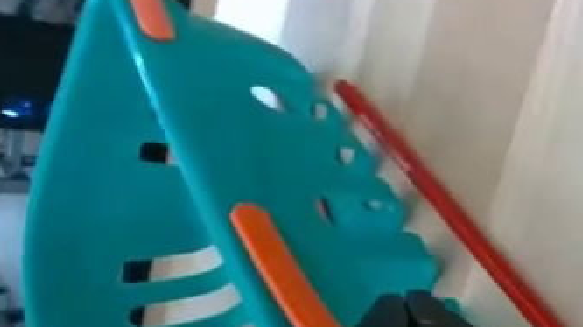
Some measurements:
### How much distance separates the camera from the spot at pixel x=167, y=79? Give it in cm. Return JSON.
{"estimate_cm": 17.6}

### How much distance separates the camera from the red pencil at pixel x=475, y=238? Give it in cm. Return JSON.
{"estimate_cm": 19.3}

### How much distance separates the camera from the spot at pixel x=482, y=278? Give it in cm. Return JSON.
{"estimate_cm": 19.1}

